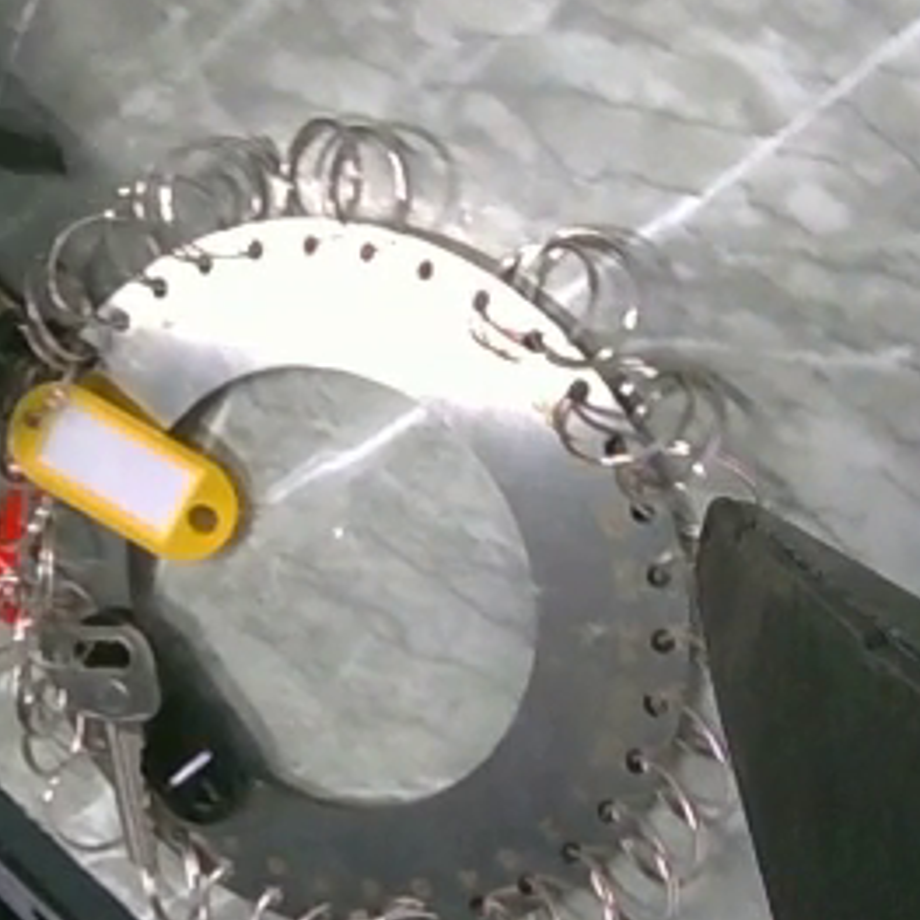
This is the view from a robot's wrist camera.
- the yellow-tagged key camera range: 27.1 cm
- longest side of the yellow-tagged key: 5.0 cm
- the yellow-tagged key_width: 2.2 cm
